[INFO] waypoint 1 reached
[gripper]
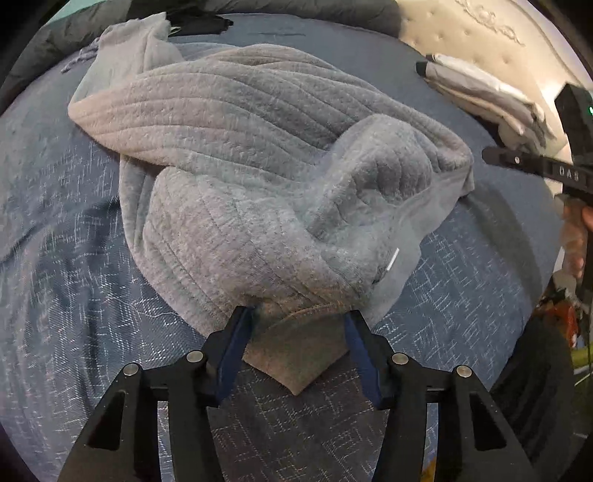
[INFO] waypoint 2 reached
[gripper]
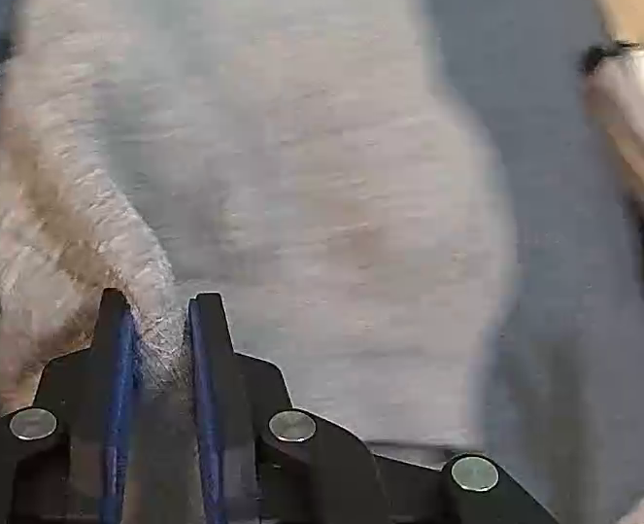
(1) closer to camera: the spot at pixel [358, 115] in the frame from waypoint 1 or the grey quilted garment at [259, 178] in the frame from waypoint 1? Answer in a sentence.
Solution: It's the grey quilted garment at [259, 178] in the frame from waypoint 1.
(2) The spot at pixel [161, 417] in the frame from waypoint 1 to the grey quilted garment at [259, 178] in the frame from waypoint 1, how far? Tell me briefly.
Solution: Looks like 14.3cm.
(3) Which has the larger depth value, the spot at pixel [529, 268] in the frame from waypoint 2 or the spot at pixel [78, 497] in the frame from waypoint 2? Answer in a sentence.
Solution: I'd go with the spot at pixel [529, 268] in the frame from waypoint 2.
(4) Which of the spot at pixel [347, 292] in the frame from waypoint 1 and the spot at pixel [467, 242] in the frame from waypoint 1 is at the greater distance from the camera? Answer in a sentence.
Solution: The spot at pixel [467, 242] in the frame from waypoint 1 is the farther one.
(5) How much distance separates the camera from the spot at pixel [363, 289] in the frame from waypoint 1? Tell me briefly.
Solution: Roughly 9.9cm.
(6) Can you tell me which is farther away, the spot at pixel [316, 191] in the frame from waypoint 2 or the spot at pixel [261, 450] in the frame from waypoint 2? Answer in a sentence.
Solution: I think the spot at pixel [316, 191] in the frame from waypoint 2.
